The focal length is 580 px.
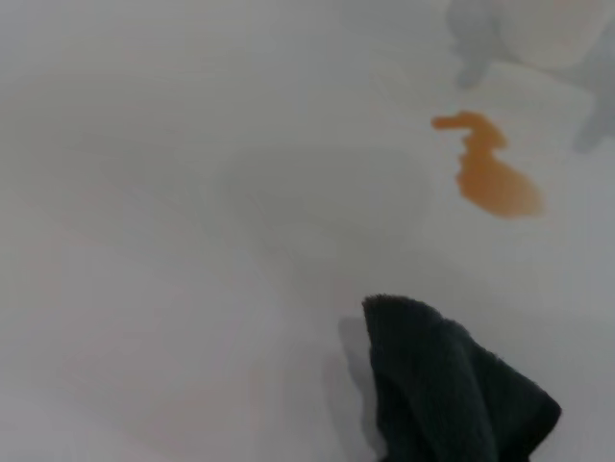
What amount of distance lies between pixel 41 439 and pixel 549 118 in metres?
0.288

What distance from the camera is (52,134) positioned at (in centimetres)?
29.5

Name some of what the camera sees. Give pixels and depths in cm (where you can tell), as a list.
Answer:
- stains (490, 175): 29.7 cm
- rag (452, 398)

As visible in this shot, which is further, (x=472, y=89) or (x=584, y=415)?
(x=472, y=89)

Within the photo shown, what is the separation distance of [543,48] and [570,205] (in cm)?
9.9

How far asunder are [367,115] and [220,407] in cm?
17.3

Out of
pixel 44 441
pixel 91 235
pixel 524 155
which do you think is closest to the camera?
pixel 44 441

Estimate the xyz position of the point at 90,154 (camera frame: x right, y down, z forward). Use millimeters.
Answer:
(-103, -39, 289)

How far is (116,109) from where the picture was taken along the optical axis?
1.010 ft

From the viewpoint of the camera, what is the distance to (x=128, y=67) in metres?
0.326

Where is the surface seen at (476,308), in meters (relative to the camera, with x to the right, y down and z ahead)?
(0.075, 0.032, 0.253)

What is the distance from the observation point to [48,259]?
0.836 ft

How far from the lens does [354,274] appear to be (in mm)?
259

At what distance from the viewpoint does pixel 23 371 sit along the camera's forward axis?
0.744ft

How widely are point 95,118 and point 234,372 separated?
15.6cm

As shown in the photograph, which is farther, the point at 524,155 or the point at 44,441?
the point at 524,155

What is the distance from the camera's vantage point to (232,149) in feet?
0.974

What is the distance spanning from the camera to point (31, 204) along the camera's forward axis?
27.1 cm
